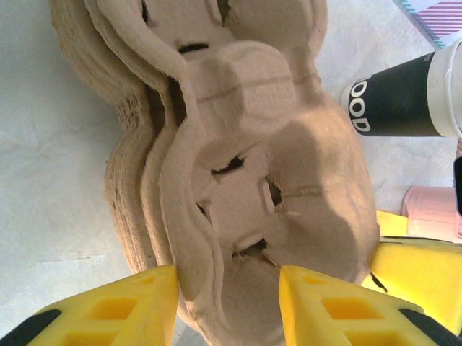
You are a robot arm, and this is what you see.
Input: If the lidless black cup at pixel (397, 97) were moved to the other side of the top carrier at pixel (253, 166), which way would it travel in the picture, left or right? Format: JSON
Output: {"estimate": "left"}
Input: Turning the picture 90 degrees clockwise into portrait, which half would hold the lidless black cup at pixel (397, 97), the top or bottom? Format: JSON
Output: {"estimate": "bottom"}
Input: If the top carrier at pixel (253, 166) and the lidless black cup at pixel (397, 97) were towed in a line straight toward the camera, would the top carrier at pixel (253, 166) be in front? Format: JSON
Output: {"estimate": "yes"}
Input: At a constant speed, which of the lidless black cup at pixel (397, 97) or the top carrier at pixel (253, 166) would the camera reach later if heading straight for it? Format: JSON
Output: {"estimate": "the lidless black cup"}
